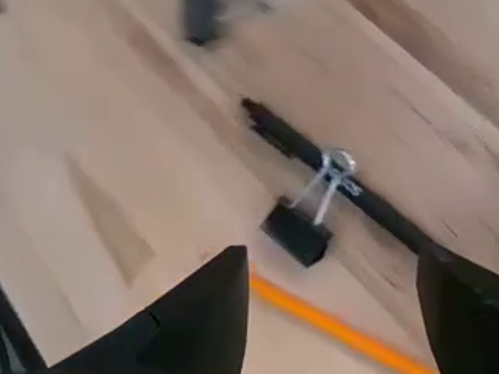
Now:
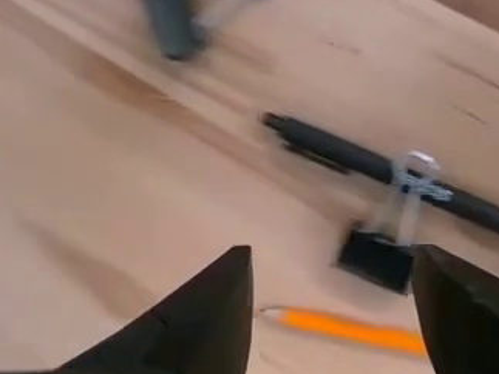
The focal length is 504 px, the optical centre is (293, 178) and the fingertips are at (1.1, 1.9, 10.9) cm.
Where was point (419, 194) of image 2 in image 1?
[336, 185]
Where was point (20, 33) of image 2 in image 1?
[99, 4]
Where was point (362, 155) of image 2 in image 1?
[305, 145]
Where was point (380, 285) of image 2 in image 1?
[292, 256]
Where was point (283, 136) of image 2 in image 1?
[254, 119]
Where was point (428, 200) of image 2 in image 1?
[342, 191]
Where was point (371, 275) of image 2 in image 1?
[287, 246]
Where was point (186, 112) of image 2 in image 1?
[191, 86]
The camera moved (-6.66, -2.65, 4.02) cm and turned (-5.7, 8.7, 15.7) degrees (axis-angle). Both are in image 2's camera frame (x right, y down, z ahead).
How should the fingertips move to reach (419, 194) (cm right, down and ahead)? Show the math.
Match in image 1: (336, 185)
Lens distortion: small
With the camera's turn undone = (336, 185) rotated by (5.7, -8.7, -15.7) degrees = (254, 134)
Parallax in x = 254 - 419 = -165 px
Pixels from centre = 254 - 293 = -39 px
Depth = (focal length * move right - pixels from centre * move ahead) / parallax = (504 * (-6.66) - (-39) * 4.02) / (-165) = (-3356.64 - (-156.78)) / (-165) = -3199.86 / (-165) = 19.4 cm
Right of the camera = (x - centre x) * depth / focal length = (419 - 293) * 19.4 / 504 = 4.8 cm
Down from the camera = (y - centre y) * depth / focal length = (194 - 178) * 19.4 / 504 = 0.6 cm
From the fingertips = (right, down, depth) - fingertips = (4.8, 0.6, 19.4) - (1.1, 1.9, 10.9) = (3.7, -1.3, 8.5) cm
Between the fingers? no
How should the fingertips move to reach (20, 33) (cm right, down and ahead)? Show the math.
Match in image 1: (99, 4)
Lens distortion: small
With the camera's turn undone = (99, 4) rotated by (5.7, -8.7, -15.7) degrees = (-57, 7)
Parallax in x = -57 - 20 = -77 px
Pixels from centre = -57 - 293 = -350 px
Depth = (focal length * move right - pixels from centre * move ahead) / parallax = (504 * (-6.66) - (-350) * 4.02) / (-77) = (-3356.64 - (-1407)) / (-77) = -1949.64 / (-77) = 25.3 cm
Right of the camera: about -13.9 cm
Down from the camera: about -7.4 cm
From the fingertips = (right, down, depth) - fingertips = (-13.9, -7.4, 25.3) - (1.1, 1.9, 10.9) = (-15.0, -9.3, 14.4) cm
Between the fingers? no
